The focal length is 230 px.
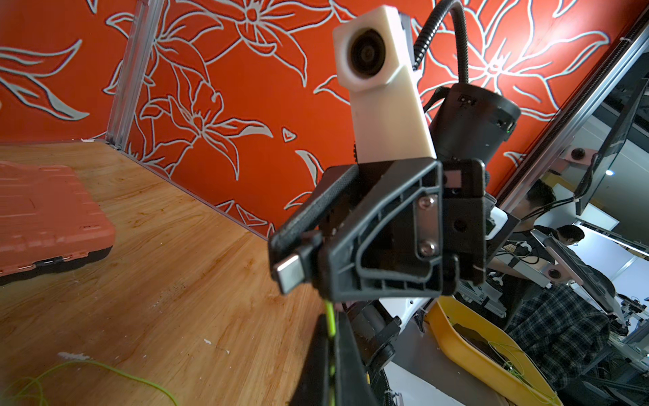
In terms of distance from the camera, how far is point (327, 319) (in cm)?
8.5

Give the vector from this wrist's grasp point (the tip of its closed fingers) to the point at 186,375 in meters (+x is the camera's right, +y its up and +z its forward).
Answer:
(-0.182, -0.164, 0.196)

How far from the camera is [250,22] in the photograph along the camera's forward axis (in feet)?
1.901

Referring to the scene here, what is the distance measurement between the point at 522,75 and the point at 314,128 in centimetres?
53.3

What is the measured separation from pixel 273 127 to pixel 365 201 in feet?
1.930

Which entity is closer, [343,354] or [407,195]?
[343,354]

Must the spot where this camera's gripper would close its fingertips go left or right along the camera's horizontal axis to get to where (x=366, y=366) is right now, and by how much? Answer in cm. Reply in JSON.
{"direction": "right", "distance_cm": 6.1}

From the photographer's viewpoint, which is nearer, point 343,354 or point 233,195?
point 343,354

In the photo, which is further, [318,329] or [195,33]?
[195,33]

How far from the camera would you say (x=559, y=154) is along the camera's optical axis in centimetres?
57.3

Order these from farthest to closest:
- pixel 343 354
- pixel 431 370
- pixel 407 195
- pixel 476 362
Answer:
1. pixel 476 362
2. pixel 431 370
3. pixel 407 195
4. pixel 343 354

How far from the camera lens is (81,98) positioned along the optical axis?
0.542m

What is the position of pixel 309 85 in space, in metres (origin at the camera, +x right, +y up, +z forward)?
(-0.048, 0.276, 0.605)

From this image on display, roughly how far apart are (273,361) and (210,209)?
1.284 ft

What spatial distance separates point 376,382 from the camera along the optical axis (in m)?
0.374

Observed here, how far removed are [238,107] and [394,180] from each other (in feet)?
2.076

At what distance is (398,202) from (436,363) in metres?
0.645

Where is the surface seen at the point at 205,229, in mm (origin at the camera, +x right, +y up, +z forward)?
(-287, -72, 531)

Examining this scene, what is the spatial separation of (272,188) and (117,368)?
477 mm

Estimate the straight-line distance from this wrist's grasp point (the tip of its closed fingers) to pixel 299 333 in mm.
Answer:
393

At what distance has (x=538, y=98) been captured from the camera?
0.572m

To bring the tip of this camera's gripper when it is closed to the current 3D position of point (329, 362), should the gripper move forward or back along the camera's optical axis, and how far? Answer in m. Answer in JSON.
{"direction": "back", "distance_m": 0.026}

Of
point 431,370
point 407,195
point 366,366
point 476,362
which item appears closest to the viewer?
point 407,195

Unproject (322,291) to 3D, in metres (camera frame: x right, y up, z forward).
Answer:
(-0.002, -0.035, 0.089)

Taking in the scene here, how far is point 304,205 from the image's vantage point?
120 millimetres

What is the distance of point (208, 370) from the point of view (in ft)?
1.012

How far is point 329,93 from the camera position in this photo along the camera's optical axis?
0.606 m
